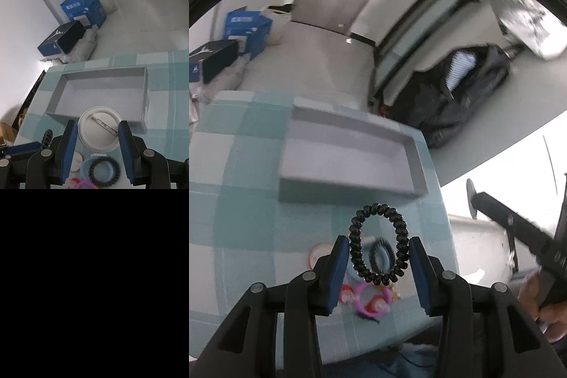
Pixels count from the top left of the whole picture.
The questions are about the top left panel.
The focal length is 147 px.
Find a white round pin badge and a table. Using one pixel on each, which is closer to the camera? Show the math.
White round pin badge: at (100, 129), depth: about 12.4 cm
Table: at (178, 92), depth: about 24.3 cm
Comparison: 12.4 < 24.3
Closer to the camera: white round pin badge
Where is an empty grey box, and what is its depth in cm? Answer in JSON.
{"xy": [101, 87], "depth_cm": 31.9}
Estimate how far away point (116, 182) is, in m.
0.20
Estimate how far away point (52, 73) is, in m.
0.45
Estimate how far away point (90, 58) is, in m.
1.14
